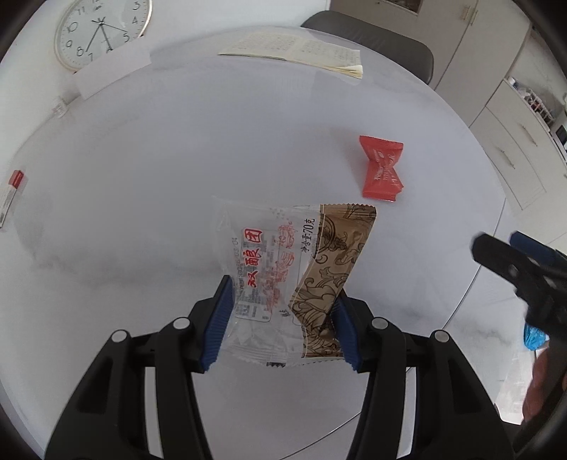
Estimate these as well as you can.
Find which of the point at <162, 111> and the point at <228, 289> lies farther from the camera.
The point at <162, 111>

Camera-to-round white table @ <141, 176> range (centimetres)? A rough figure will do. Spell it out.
Twenty centimetres

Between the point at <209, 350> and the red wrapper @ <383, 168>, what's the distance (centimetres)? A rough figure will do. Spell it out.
Twenty-two centimetres

